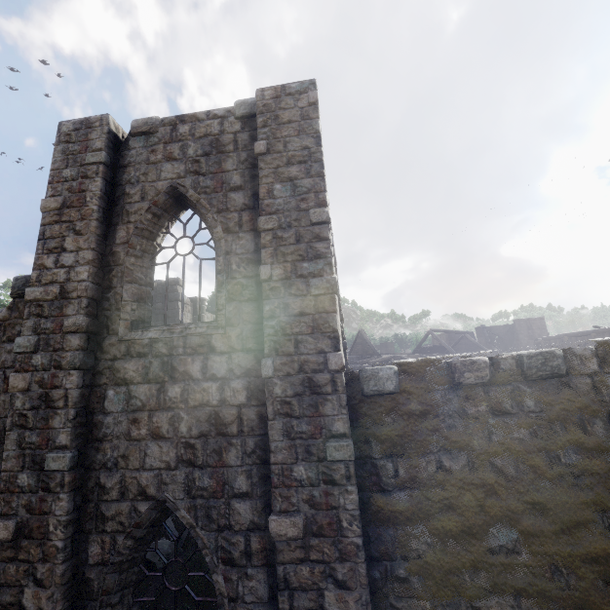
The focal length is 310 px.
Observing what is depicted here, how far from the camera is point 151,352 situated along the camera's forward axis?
230 inches

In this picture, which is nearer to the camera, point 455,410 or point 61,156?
point 455,410

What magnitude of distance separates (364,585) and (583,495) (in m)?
3.43

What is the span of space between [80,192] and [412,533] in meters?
8.80

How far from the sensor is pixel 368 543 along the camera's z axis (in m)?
4.80

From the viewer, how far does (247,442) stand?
529cm

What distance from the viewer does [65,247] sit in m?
6.21

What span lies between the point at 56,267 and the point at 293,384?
17.3ft

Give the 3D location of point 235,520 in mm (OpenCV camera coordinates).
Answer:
(-1124, 3469, 5031)

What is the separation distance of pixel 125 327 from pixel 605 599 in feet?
28.2

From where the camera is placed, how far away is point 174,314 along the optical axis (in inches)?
664

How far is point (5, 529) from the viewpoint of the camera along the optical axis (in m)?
5.02

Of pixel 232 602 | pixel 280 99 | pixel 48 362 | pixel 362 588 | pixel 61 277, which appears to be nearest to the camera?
pixel 362 588

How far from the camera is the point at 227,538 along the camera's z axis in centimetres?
498

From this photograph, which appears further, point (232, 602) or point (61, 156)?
point (61, 156)

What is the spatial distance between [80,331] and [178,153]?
4.22 m

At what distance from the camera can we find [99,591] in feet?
16.4

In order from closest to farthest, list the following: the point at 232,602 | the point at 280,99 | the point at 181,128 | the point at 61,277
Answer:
the point at 232,602, the point at 61,277, the point at 280,99, the point at 181,128

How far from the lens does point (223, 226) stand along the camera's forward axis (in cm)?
629

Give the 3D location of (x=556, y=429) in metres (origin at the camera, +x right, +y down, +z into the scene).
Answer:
(3.87, 1.91, 4.84)

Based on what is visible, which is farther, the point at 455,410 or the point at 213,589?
the point at 213,589

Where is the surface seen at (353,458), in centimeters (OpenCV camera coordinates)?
(73, 233, 476)

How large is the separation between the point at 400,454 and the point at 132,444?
458 cm
